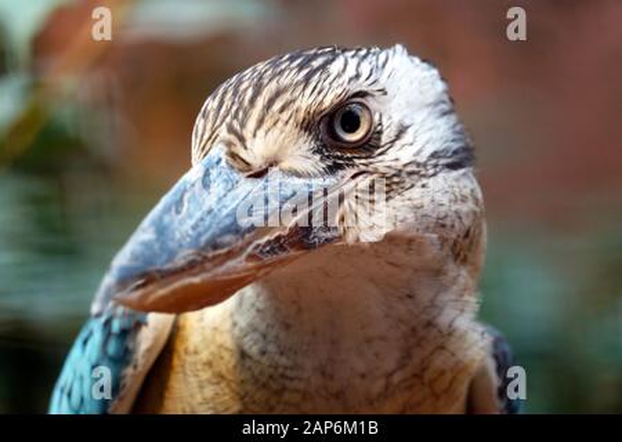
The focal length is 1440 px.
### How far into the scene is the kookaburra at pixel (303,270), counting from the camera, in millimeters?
450 mm

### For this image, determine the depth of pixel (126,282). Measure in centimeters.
40.6 cm

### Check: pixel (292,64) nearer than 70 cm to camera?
yes

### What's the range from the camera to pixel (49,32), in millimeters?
636 mm

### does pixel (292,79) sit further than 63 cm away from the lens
no

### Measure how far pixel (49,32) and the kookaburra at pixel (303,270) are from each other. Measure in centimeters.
23.9 cm

